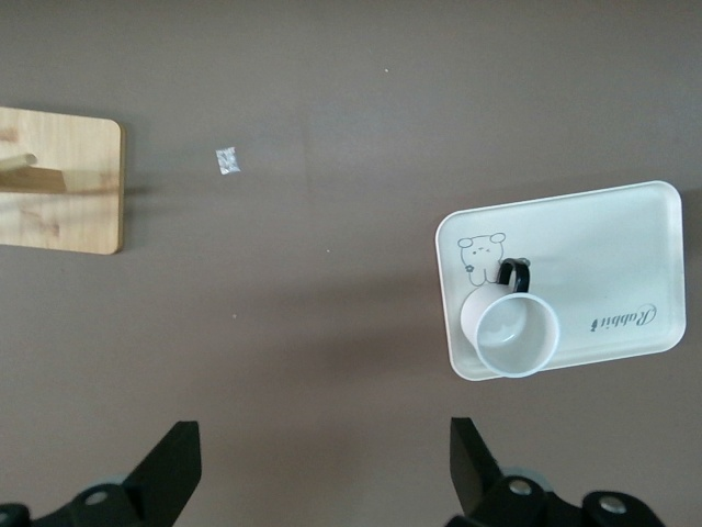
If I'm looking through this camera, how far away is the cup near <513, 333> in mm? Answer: Somewhere near 545mm.
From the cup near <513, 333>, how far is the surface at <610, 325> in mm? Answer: 128mm
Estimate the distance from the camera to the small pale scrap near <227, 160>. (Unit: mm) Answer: I'd say 509mm.
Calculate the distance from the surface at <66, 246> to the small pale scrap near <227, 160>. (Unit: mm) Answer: It comes to 222mm.
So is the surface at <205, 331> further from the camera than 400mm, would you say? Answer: Yes
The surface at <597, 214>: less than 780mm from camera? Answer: Yes
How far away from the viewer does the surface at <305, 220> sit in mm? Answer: Roughly 521mm from the viewpoint.
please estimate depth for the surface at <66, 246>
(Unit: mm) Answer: 511mm from the camera.
